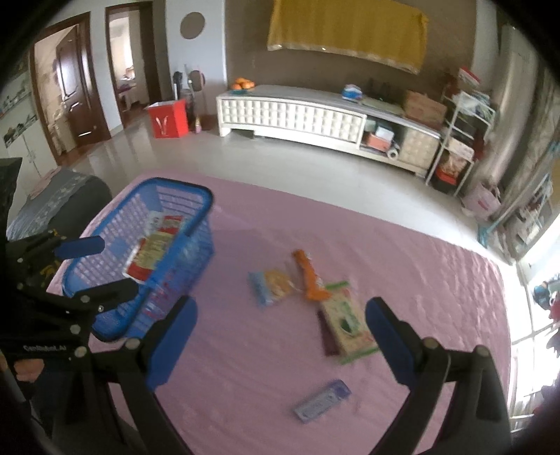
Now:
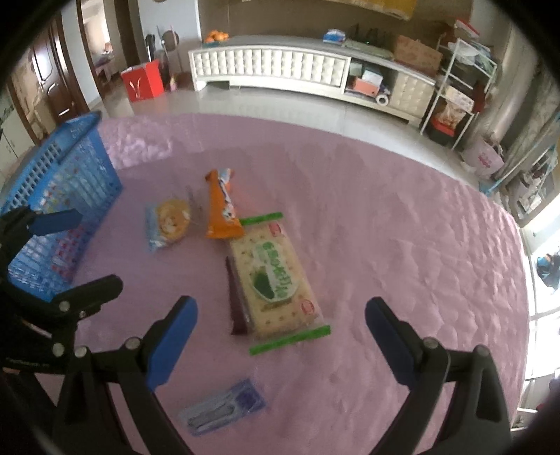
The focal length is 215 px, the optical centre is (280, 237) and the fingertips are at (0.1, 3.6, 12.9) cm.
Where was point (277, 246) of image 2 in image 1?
[349, 303]
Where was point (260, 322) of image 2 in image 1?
[346, 346]
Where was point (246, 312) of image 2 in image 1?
[337, 341]
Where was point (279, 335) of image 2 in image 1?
[356, 353]
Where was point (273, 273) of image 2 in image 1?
[350, 319]
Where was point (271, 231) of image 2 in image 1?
[344, 294]
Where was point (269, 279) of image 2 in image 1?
[348, 322]
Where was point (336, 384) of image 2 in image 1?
[384, 381]
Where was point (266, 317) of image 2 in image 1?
[348, 343]
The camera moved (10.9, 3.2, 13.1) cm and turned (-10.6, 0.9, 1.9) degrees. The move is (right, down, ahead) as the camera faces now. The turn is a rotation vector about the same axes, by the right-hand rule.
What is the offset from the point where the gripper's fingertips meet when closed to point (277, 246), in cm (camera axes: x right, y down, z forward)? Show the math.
In image 1: (349, 303)
Lens distortion: too large to triangulate
Estimated depth ≈ 20.0 cm
Right of the camera = (x − centre x) × depth / focal length = (277 − 280) × 20.0 / 215 = -0.3 cm
Down from the camera = (y − centre y) × depth / focal length = (246 − 237) × 20.0 / 215 = 0.8 cm
Offset = (right, down, depth) − fingertips = (-0.3, 0.8, 20.0) − (0.1, 3.6, 12.9) = (-0.4, -2.8, 7.1) cm
Is that point where the fingertips would close? no
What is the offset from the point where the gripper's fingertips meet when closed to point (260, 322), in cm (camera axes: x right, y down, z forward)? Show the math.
In image 1: (346, 346)
Lens distortion: too large to triangulate
Estimated depth ≈ 16.0 cm
Right of the camera ≈ -1.6 cm
Down from the camera ≈ 6.8 cm
Offset = (right, down, depth) − fingertips = (-1.6, 6.8, 16.0) − (0.1, 3.6, 12.9) = (-1.7, 3.2, 3.1) cm
Is that point where the fingertips would close? no
